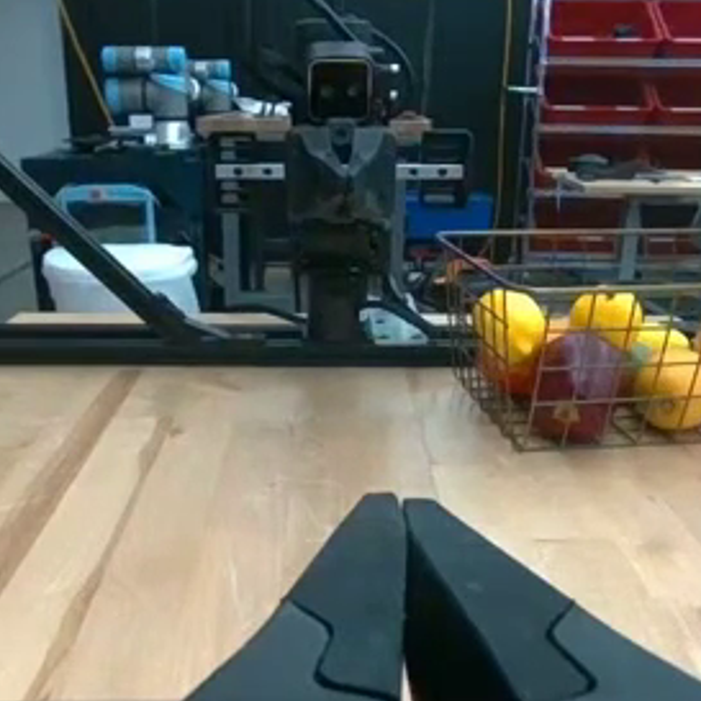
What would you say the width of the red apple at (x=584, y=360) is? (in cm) ~5.5 centimetres.
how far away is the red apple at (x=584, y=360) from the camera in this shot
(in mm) ~603 millimetres.
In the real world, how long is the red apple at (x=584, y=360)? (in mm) ~81 millimetres.
